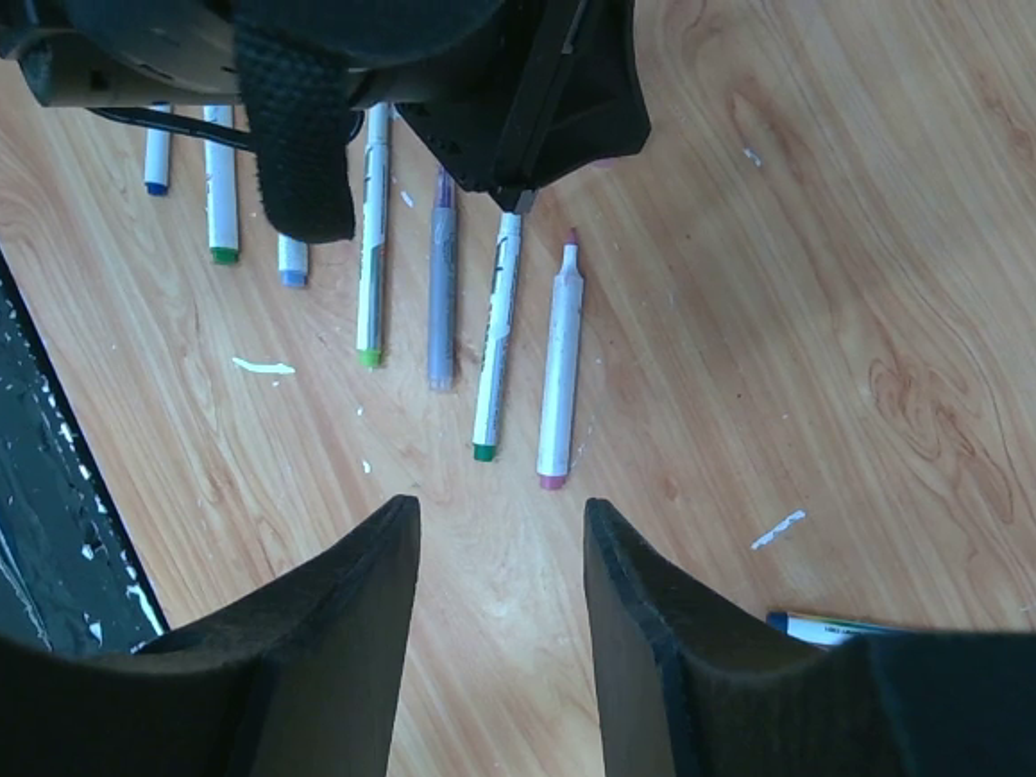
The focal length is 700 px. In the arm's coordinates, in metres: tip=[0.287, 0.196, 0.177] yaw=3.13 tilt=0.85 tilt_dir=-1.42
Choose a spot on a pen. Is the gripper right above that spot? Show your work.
Pen: pixel (485, 434)
Spot straight below the gripper: (580, 459)
Gap right in the image ≈ -0.040 m
Gap up in the image ≈ 0.012 m
Image right, in the arm's axes = (cos(yaw), sin(yaw)) = (cos(3.13), sin(3.13)) = (-1.000, 0.012)
Image up, in the arm's axes = (-sin(yaw), cos(yaw)) = (-0.012, -1.000)
Move = gap right × image right + gap up × image up = -0.040 × (-1.000, 0.012) + 0.012 × (-0.012, -1.000) = (0.040, -0.012) m
Target = tip + move = (0.287, 0.196) + (0.040, -0.012) = (0.327, 0.184) m
Length of the move = √(0.040² + (-0.012)²) = 0.042 m
Lined up (within 0.02 m)? 0.042 ≥ 0.02, so no
